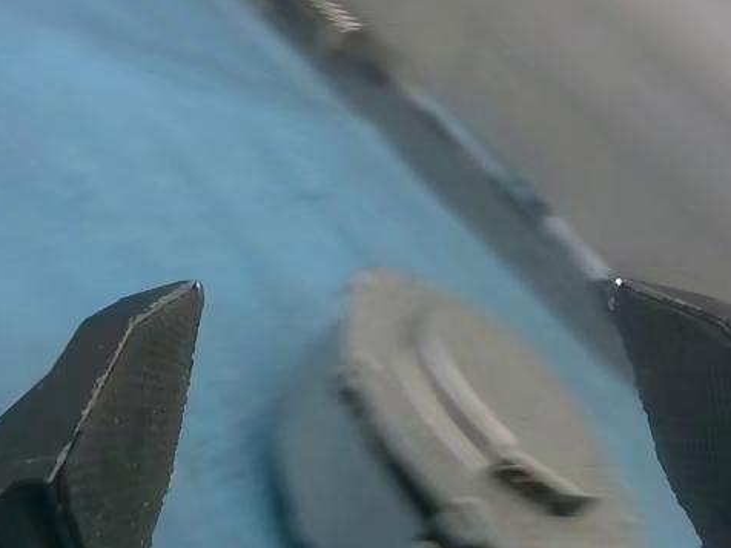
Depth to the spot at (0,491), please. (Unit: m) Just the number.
0.055
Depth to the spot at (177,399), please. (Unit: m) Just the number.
0.096
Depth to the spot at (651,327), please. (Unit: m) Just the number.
0.094
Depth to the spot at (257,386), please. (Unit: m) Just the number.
0.138
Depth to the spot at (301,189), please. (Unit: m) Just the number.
0.240
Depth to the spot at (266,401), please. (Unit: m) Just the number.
0.137
